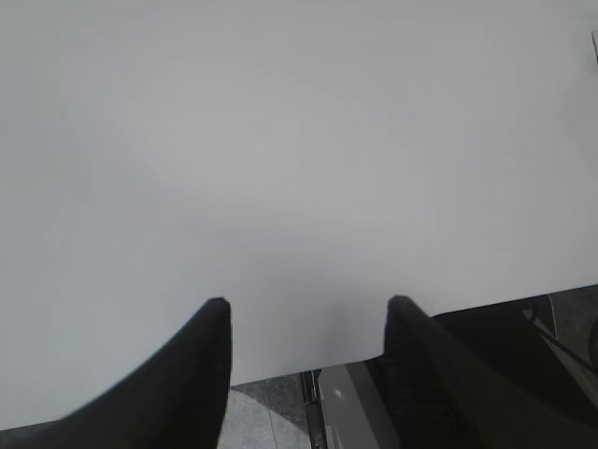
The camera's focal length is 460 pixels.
- please estimate depth for pixel (x=594, y=239)
Use inches.
= 14.5
- Camera-to-pixel (x=537, y=85) range in inches?
= 14.3
- 7.2 inches — is pixel (x=78, y=93) closer than that to the camera?
= no
- Judge whether pixel (x=377, y=231) lies more than 30 inches away from the camera.
= no
- At what distance from the camera does pixel (x=493, y=229) appear in inches?
= 14.4
- For this image, determine the depth of pixel (x=522, y=269). Use inches.
= 14.4
- how far away is pixel (x=437, y=181) from the camera in this shot
Use inches.
= 14.3
